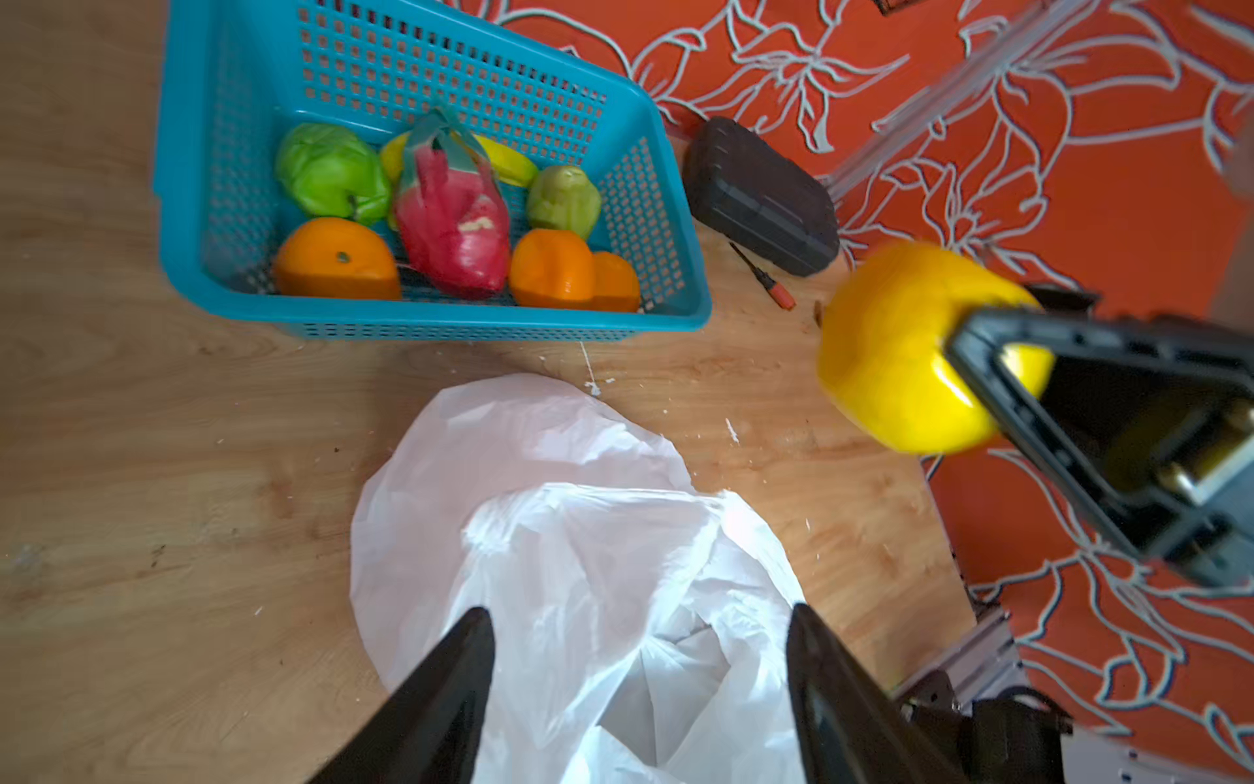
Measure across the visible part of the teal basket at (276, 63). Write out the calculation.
Actual size ≈ 36.7 cm
Opposite edges: (156, 170), (677, 170)
Apparent size = 677 − 156 = 521 px
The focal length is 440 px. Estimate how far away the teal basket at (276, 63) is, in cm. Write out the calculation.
Distance = focal length × actual size ÷ apparent size = 440 × 36.7 ÷ 521 = 31.0 cm
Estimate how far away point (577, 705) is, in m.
0.155
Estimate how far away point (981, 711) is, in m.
0.413
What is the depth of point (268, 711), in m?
0.248
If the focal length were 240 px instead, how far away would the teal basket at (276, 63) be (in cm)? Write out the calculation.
Distance = focal length × actual size ÷ apparent size = 240 × 36.7 ÷ 521 = 16.9 cm
